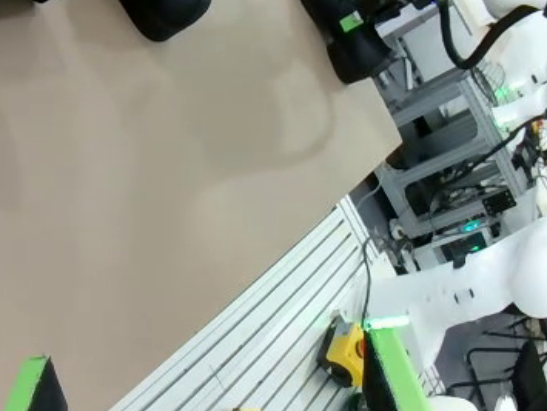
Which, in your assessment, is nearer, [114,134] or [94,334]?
[94,334]

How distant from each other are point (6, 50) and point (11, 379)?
299 millimetres

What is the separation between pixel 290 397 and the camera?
31.97 inches

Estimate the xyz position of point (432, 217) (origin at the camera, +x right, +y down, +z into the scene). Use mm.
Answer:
(814, 63, 2800)

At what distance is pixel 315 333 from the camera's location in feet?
2.97

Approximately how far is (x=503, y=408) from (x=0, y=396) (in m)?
1.14

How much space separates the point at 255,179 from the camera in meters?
0.69

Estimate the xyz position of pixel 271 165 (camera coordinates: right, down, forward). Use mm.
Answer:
(-1, -52, 729)

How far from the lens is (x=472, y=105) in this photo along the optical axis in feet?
8.16

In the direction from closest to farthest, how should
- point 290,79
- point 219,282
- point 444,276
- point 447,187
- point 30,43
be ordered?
point 30,43 < point 219,282 < point 290,79 < point 444,276 < point 447,187

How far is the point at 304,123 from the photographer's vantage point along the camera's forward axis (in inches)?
32.51

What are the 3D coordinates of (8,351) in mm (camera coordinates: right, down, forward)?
(-200, 114, 385)

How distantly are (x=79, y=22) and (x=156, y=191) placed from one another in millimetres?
201

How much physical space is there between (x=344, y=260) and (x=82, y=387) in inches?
26.92

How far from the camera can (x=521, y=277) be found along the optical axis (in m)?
0.83

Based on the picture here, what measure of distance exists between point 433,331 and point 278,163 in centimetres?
44.7

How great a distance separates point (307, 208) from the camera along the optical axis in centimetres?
75.6

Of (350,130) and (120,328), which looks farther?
(350,130)

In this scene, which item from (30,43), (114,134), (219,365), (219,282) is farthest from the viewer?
(219,365)

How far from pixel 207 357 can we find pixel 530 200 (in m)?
2.29

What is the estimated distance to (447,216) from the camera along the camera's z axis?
2775mm

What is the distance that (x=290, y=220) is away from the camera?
0.72 metres
